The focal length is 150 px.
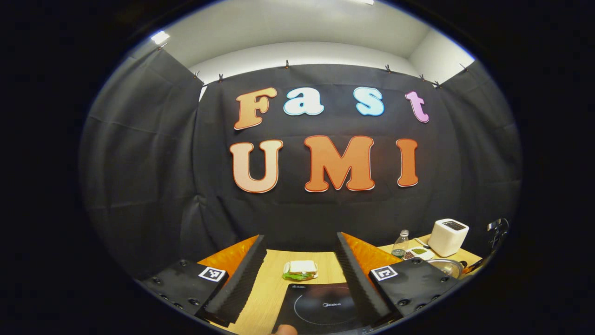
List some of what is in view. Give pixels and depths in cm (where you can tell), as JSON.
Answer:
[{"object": "cooktop", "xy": [320, 307]}, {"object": "sandwich", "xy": [300, 268], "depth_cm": 43.7}]

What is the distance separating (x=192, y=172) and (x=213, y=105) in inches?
22.24

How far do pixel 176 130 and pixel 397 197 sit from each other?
4.402 feet

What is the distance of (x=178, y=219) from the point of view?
57.4 centimetres

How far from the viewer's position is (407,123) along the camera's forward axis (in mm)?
685

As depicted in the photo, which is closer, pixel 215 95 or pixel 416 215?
pixel 416 215

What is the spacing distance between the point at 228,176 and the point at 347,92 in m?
0.922

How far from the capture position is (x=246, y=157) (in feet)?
2.636

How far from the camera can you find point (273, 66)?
0.887 m

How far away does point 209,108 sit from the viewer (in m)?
0.868

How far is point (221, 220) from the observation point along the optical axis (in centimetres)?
79.9

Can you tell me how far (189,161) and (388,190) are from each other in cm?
119.3

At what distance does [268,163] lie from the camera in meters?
0.778

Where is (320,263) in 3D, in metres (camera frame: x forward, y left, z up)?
(0.515, -0.096, -0.458)

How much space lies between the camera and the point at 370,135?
715 mm

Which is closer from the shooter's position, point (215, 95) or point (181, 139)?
point (181, 139)

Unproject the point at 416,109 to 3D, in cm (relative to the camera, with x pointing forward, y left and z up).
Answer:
(67.2, -79.6, 45.6)

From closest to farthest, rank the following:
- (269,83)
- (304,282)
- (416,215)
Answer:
(304,282) → (416,215) → (269,83)
